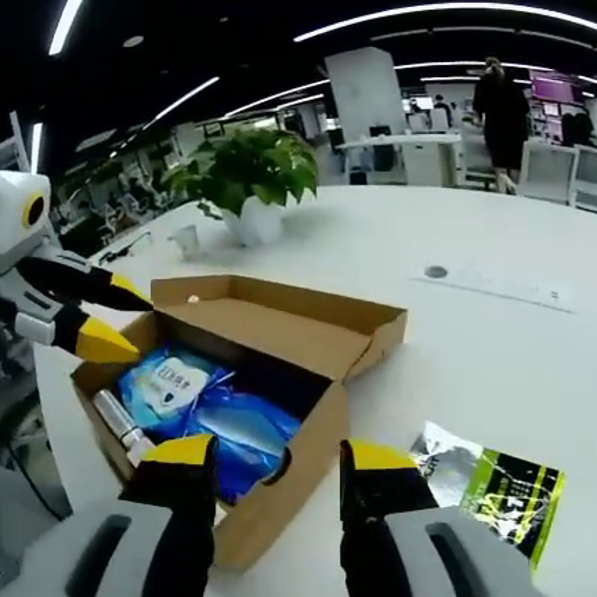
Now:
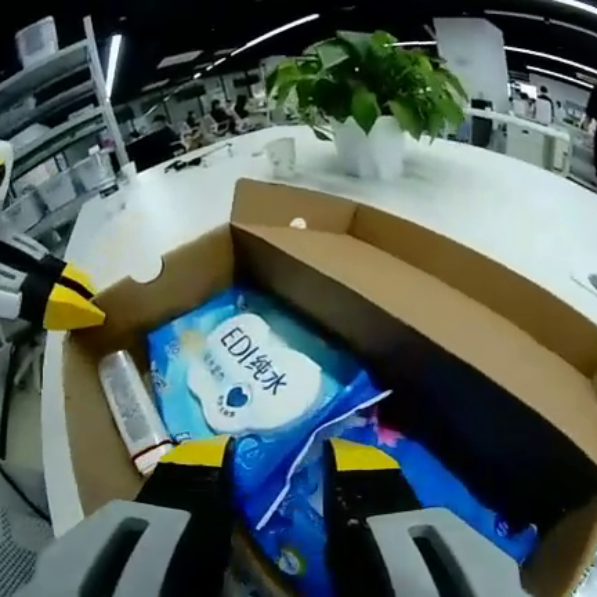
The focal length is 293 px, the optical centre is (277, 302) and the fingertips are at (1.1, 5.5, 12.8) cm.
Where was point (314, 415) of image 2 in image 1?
[201, 392]
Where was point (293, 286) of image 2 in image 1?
[193, 338]
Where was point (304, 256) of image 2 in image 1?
[197, 322]
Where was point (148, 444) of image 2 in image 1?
[127, 430]
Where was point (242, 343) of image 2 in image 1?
[169, 373]
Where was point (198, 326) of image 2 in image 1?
[145, 370]
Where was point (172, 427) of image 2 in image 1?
[138, 422]
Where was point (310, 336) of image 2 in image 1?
[202, 360]
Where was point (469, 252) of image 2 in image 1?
[306, 291]
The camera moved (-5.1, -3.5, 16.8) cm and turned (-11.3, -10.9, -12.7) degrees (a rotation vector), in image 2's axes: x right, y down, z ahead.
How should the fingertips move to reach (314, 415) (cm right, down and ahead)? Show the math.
Match in image 1: (201, 392)
Lens distortion: small
Without the rotation = (201, 392) rotated by (11.3, 10.9, 12.7) degrees = (249, 319)
Disparity in y = 319 - 415 = -96 px
Pixels from centre = 319 - 302 = 17 px
Depth = (focal length * move down - pixels from centre * move ahead) / disparity = (293 * (-3.5) - 17 * 16.8) / (-96) = (-1025.5 - 285.6) / (-96) = -1311.1 / (-96) = 13.7 cm
Right of the camera ~ 1.9 cm
Down from the camera ~ 5.6 cm
From the fingertips = (right, down, depth) - fingertips = (1.9, 5.6, 13.7) - (1.1, 5.5, 12.8) = (0.8, 0.1, 0.9) cm
Would the fingertips close on that exact spot? maybe
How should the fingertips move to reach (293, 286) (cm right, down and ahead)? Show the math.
Match in image 1: (193, 338)
Lens distortion: too large to triangulate
Depth ~ 18.3 cm
Right of the camera = (x - centre x) * depth / focal length = (293 - 277) * 18.3 / 293 = 1.0 cm
Down from the camera = (y - centre y) * depth / focal length = (286 - 302) * 18.3 / 293 = -1.0 cm
From the fingertips = (right, down, depth) - fingertips = (1.0, -1.0, 18.3) - (1.1, 5.5, 12.8) = (-0.1, -6.5, 5.5) cm
Would the fingertips close on that exact spot? no
